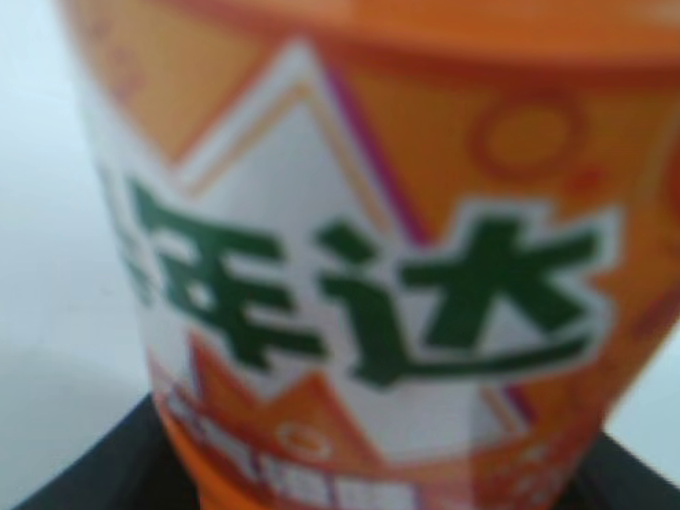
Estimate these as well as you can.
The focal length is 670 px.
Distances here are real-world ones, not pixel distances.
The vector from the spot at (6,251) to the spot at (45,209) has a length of 2 cm.
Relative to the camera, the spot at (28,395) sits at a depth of 18 cm.
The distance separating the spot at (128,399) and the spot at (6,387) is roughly 3 cm.
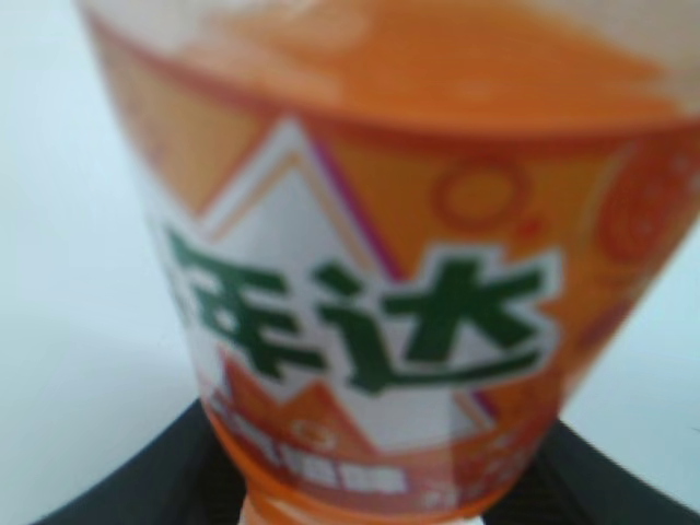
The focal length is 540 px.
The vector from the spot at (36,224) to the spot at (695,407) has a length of 26 cm.
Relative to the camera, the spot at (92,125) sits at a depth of 26 cm.
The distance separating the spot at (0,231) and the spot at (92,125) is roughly 7 cm.
